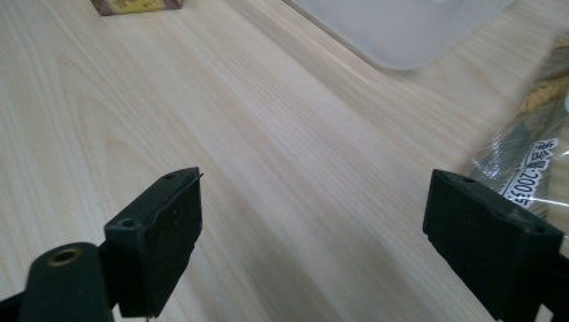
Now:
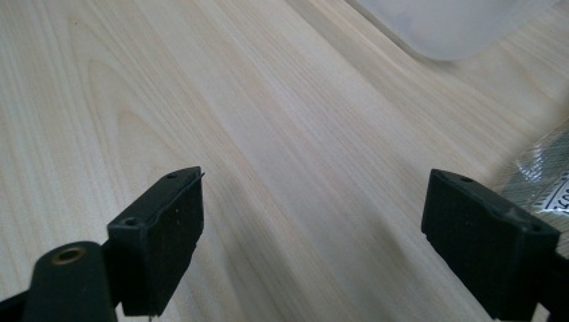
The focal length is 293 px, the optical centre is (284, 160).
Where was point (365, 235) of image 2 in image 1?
[338, 237]
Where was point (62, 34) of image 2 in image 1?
[53, 74]
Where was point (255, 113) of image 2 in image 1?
[232, 132]
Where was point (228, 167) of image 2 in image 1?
[209, 184]
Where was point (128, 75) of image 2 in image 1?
[114, 107]
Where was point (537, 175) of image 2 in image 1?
[494, 168]
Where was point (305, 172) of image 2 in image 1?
[280, 183]
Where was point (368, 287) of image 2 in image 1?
[343, 286]
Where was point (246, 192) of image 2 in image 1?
[226, 206]
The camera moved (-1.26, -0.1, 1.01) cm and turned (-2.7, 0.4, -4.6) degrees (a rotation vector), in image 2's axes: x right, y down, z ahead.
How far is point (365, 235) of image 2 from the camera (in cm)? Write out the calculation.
Same point in image 1: (338, 237)
Lens distortion: small
Without the rotation = (338, 237) rotated by (2.7, -0.4, 4.6) degrees = (330, 226)
Shift in x = 330 - 365 = -35 px
Pixels from centre = 330 - 284 = 46 px
Depth = (focal length · move right - pixels from centre · move ahead) / shift = (293 · (-1.26) - 46 · 1.01) / (-35) = (-369.18 - 46.46) / (-35) = -415.64 / (-35) = 11.9 cm
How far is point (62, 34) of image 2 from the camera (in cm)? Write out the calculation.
Same point in image 1: (53, 74)
Lens distortion: small
Without the rotation = (53, 74) rotated by (2.7, -0.4, 4.6) degrees = (54, 39)
Shift in x = 54 - 62 = -8 px, too small to triangulate
Depth by eye ≈ 16.9 cm
